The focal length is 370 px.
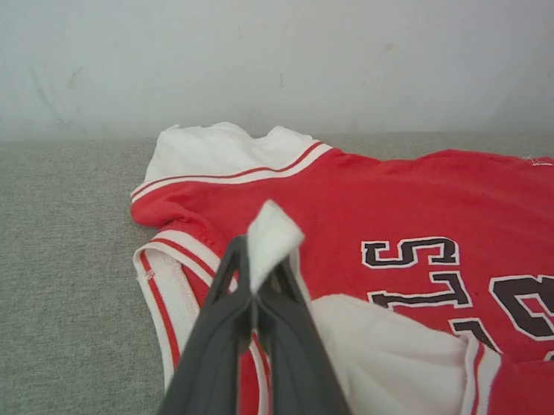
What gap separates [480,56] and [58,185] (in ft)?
1.674

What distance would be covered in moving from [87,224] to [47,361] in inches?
3.59

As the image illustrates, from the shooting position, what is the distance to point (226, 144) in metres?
0.307

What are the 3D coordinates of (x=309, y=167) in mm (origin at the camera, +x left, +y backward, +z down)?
(-25, -289, -32)

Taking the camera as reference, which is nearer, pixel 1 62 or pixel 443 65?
pixel 1 62

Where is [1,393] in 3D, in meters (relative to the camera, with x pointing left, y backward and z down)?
(0.119, -0.153, 0.080)

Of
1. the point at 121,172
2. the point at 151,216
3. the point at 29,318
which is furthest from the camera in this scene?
the point at 121,172

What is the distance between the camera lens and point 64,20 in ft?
1.106

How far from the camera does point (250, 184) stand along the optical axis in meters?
0.262

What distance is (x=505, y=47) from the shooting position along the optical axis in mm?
471

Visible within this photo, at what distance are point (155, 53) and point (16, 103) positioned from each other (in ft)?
0.556

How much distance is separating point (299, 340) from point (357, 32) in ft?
1.372

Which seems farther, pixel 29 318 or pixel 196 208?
pixel 196 208

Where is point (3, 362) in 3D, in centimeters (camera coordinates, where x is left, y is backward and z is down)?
(12.5, -16.2, 7.1)

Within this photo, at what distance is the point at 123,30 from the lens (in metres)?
0.356

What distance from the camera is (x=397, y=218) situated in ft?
0.860

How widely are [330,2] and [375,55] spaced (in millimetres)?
93

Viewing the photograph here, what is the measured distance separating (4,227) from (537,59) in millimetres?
637

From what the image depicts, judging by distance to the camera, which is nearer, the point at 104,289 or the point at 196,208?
the point at 104,289

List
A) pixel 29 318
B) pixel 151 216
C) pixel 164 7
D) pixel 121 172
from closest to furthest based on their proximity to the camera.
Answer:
1. pixel 29 318
2. pixel 151 216
3. pixel 121 172
4. pixel 164 7

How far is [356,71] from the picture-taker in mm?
451

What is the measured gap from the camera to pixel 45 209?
237 millimetres

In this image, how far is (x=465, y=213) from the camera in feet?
0.908
